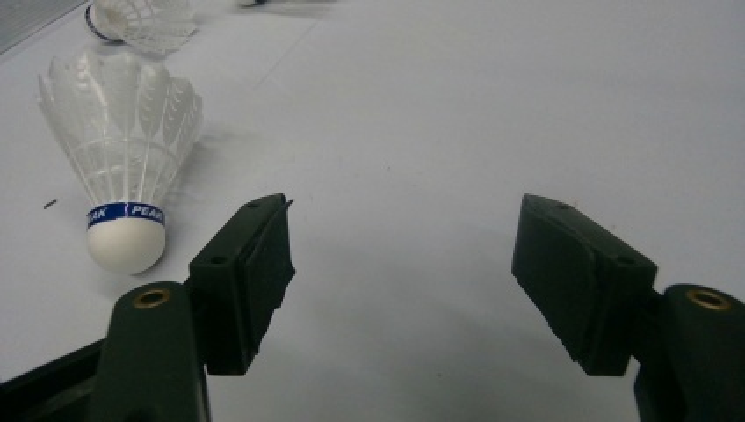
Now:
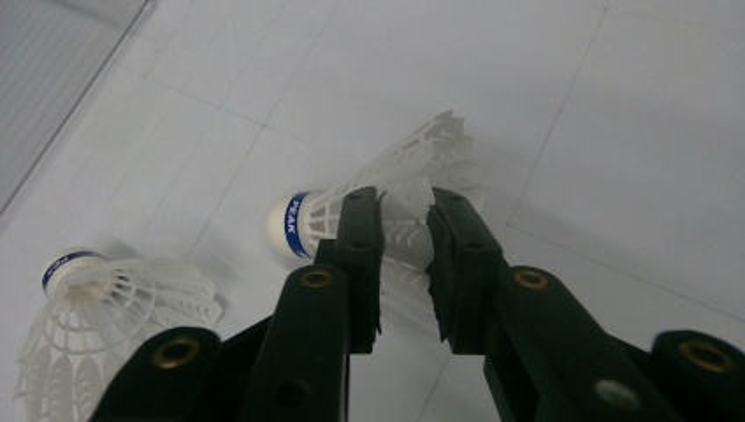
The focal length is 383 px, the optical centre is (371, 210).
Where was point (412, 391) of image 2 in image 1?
[300, 29]
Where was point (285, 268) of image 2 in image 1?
[235, 14]
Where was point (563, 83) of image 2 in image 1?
out of view
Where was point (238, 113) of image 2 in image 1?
out of view
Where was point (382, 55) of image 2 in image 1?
out of view
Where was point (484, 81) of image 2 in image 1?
out of view
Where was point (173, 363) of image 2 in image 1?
on the gripper
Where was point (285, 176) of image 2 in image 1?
out of view
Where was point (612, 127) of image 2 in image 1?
out of view
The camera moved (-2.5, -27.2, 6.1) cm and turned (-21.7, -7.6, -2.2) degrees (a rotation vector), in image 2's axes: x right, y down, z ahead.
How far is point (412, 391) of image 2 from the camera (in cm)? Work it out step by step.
Match in image 1: (300, 29)
Lens distortion: small
Without the rotation = (300, 29) rotated by (21.7, 7.6, 2.2) degrees = (350, -197)
Parallax in y = -197 − 391 = -588 px
Pixels from centre = -197 − 210 = -407 px
Depth = (focal length × move down − pixels from centre × move ahead) / parallax = (383 × (-27.2) − (-407) × 6.1) / (-588) = (-10417.6 − (-2482.7)) / (-588) = -7934.9 / (-588) = 13.5 cm
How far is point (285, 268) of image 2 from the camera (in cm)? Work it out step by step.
Match in image 1: (235, 14)
Lens distortion: small
Without the rotation = (235, 14) rotated by (21.7, 7.6, 2.2) degrees = (268, -217)
Parallax in y = -217 − 268 = -485 px
Pixels from centre = -217 − 210 = -427 px
Depth = (focal length × move down − pixels from centre × move ahead) / parallax = (383 × (-27.2) − (-427) × 6.1) / (-485) = (-10417.6 − (-2604.7)) / (-485) = -7812.9 / (-485) = 16.1 cm
